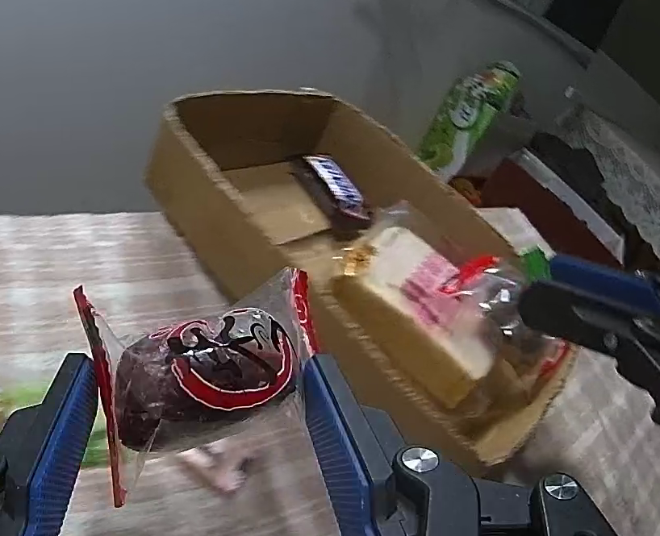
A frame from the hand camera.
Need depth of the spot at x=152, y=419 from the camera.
94 millimetres
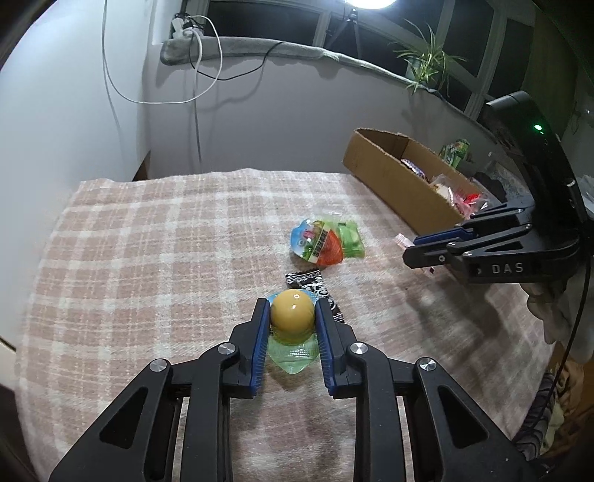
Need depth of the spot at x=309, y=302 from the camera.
117 millimetres
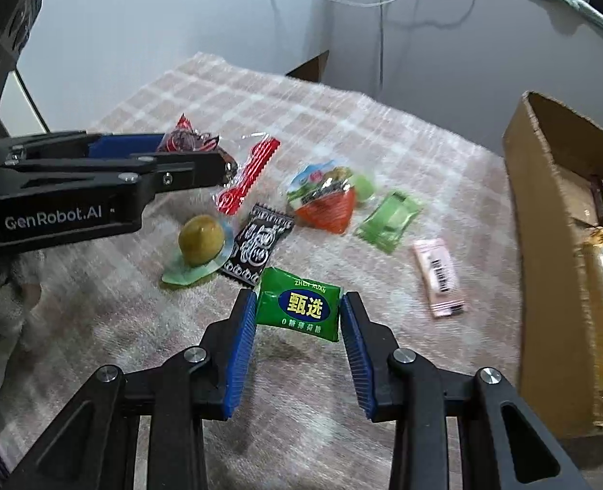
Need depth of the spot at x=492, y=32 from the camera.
351 millimetres
